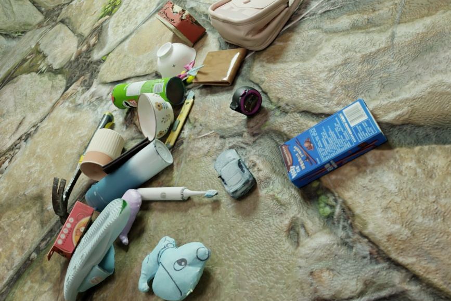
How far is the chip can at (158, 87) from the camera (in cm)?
122.8
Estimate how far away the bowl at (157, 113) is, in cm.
112.0
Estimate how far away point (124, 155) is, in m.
1.071
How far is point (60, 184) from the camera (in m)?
1.202
